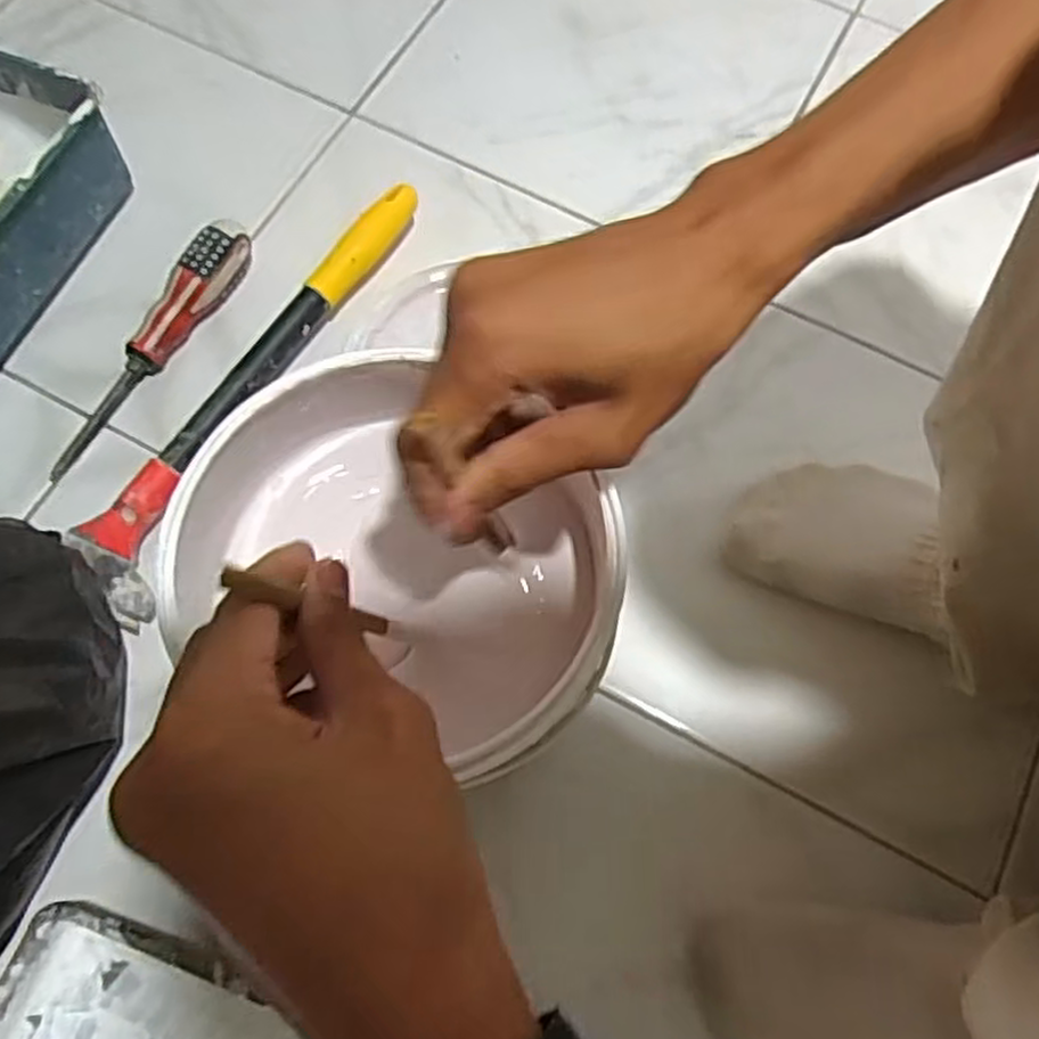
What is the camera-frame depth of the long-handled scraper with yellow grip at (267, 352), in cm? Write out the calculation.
Edge pixels: (417, 195), (97, 548)
Actual size across the line of sight ≈ 30.8 cm
Size in the image = √((417 − 97)² + (548 − 195)²) = 476 px
Focal length ≈ 840 px
Depth = focal length × actual size / size in the image = 840 × 30.8 / 476 = 54.4 cm
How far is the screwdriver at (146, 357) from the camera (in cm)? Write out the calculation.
Edge pixels: (228, 223), (54, 484)
Actual size across the line of sight ≈ 20.6 cm
Size in the image = √((228 − 54)² + (484 − 223)²) = 314 px
Depth = focal length × actual size / size in the image = 840 × 20.6 / 314 = 55.1 cm
